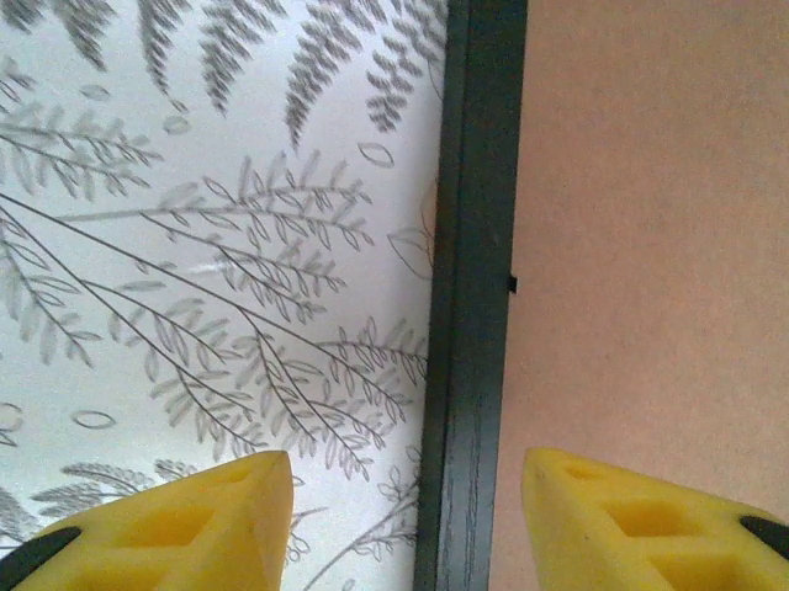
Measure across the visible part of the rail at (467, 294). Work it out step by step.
Physical size ≈ 1.9 cm
Opposite edges: (432, 293), (508, 297)
Apparent size = sqrt((508 - 432)^2 + (297 - 293)^2) = 76 px
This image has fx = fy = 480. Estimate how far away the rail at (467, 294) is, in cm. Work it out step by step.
Distance = focal length * physical size / apparent size = 480 * 1.9 / 76 = 12.0 cm
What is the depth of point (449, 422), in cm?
11.8
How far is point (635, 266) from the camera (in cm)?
14.0
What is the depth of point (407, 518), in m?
0.129
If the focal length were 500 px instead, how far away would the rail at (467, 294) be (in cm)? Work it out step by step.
Distance = focal length * physical size / apparent size = 500 * 1.9 / 76 = 12.5 cm
